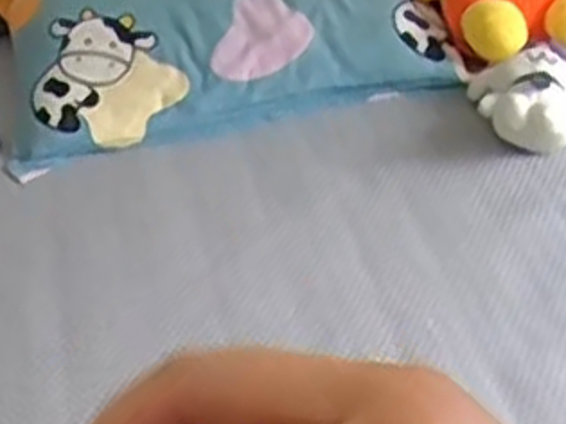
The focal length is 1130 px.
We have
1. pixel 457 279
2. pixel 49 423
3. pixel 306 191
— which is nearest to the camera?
pixel 49 423

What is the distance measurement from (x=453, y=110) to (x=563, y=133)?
207 millimetres

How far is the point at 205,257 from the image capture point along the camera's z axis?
1605mm

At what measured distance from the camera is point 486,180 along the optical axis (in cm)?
161.9

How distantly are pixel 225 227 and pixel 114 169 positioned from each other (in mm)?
195

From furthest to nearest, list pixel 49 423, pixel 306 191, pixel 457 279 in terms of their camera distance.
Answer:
pixel 306 191 → pixel 457 279 → pixel 49 423

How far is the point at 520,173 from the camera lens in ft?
5.326

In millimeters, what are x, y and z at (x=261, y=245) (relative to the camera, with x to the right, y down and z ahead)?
(-30, 47, 1585)

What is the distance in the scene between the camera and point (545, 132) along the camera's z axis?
1.589 m

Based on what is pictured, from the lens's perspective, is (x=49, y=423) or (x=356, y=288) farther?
(x=356, y=288)

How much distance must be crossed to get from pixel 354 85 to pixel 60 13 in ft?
1.554

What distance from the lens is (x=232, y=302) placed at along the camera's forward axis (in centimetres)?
153.3

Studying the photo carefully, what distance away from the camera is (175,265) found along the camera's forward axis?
63.33 inches

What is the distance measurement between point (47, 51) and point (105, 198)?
27.0 cm

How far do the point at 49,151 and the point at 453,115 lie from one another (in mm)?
615

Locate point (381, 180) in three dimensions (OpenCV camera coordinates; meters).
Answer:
(0.142, -0.045, 1.621)

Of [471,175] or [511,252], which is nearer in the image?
[511,252]

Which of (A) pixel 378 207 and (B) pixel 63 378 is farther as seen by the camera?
(A) pixel 378 207

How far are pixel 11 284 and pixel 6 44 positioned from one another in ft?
1.789

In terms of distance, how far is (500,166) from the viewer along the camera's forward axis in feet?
5.415

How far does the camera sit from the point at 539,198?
1.563 m

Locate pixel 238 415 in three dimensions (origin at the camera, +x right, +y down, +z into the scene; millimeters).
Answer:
(-9, 43, 235)

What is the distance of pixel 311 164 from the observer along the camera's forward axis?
1681 millimetres
